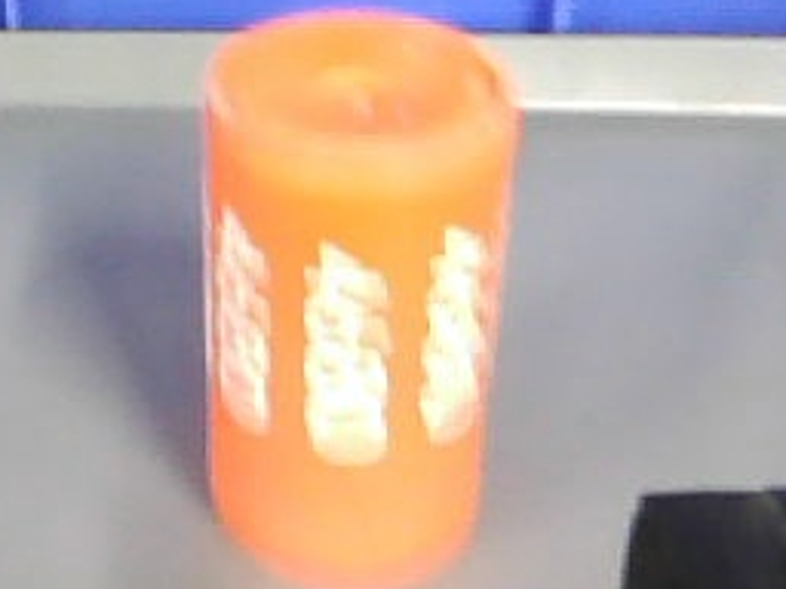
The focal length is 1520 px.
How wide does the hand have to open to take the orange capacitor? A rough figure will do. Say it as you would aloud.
Four centimetres.
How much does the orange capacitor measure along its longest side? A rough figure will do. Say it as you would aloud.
Nine centimetres.
